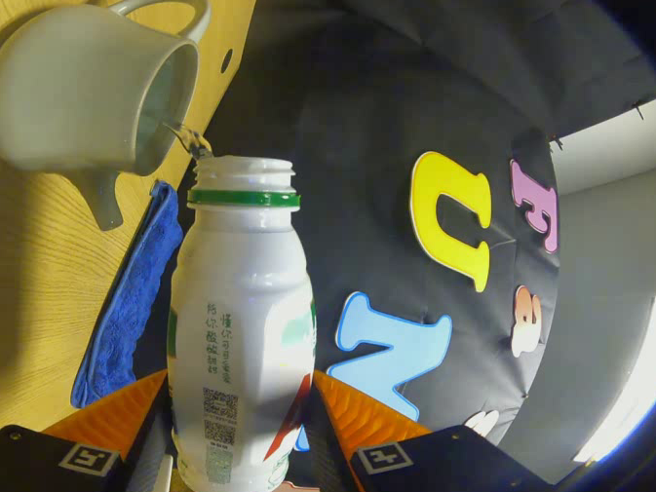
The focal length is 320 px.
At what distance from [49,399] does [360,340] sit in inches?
19.34

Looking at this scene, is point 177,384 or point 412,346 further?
point 412,346

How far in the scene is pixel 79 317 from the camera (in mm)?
227

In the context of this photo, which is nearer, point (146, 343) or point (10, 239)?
point (10, 239)

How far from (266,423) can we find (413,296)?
0.54 meters

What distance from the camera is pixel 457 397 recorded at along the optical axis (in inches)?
25.91

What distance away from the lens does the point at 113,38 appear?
0.06 meters

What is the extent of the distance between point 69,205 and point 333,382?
0.21 meters

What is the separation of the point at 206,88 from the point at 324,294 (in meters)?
0.43

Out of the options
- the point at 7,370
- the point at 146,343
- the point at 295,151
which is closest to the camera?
the point at 7,370

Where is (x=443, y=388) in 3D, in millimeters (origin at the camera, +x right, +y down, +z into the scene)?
(304, 369, 633)

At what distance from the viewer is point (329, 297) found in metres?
0.54

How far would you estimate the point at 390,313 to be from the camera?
57.5cm

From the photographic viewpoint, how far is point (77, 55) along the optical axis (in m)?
0.05

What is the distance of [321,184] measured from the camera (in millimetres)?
556

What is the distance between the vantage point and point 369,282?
1.860ft

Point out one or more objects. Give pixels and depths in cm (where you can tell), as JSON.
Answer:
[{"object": "water bottle", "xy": [241, 322]}, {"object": "lidless teapot", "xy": [66, 107], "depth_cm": 5.7}, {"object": "blue cloth", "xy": [131, 297], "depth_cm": 30.5}]

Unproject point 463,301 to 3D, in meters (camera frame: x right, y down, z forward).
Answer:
(0.323, 0.140, 0.663)
